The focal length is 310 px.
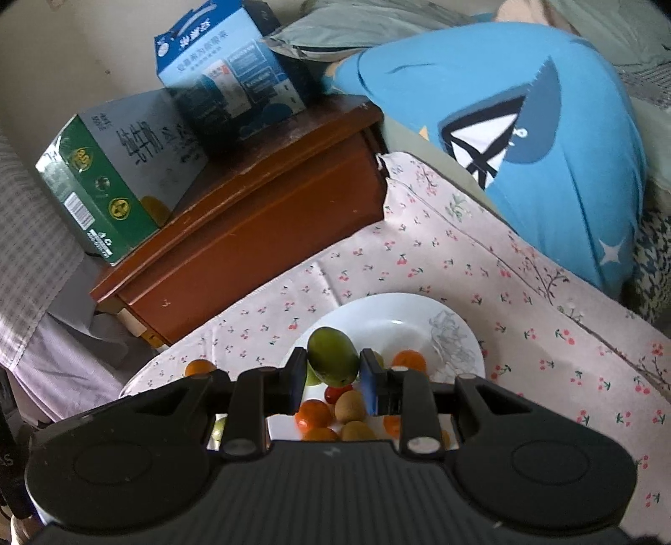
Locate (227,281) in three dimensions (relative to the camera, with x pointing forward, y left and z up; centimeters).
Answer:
(44.0, 15.2, -0.1)

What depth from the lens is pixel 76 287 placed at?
53.1 cm

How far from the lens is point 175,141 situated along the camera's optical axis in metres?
0.469

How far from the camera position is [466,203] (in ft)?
0.807

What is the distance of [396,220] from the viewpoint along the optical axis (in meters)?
0.413

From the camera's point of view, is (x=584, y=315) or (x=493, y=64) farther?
(x=584, y=315)

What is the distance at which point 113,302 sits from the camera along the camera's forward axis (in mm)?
589

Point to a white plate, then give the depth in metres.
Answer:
(402, 323), 0.299 metres

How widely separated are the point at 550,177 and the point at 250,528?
194 mm

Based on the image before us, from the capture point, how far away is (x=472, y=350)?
23.6 centimetres

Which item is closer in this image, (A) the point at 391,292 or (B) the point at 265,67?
(A) the point at 391,292

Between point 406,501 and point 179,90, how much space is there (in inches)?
26.54

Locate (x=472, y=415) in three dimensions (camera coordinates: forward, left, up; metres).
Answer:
(0.067, -0.035, -0.033)

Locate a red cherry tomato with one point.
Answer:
[335,393]

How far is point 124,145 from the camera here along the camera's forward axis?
0.323m

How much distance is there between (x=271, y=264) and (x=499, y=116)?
0.356 meters

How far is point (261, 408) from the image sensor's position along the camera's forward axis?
72mm

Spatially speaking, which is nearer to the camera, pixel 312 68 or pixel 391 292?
pixel 391 292

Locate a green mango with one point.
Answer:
(334, 356)

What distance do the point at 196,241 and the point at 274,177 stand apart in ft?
0.442
